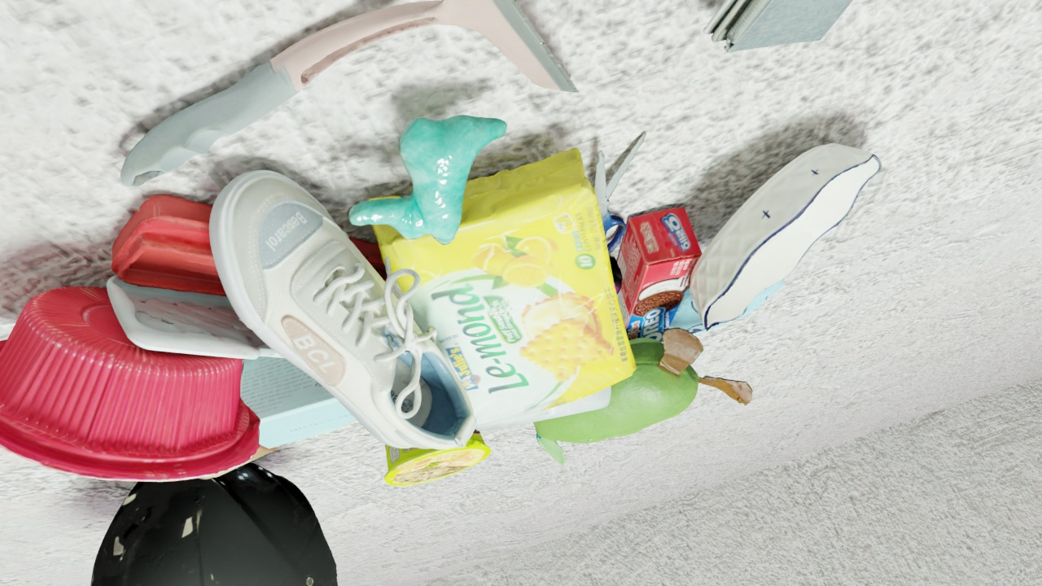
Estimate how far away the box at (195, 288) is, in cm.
53.5
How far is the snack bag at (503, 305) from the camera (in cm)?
59.3
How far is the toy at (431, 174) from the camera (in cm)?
46.5
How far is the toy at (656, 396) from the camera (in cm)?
80.2
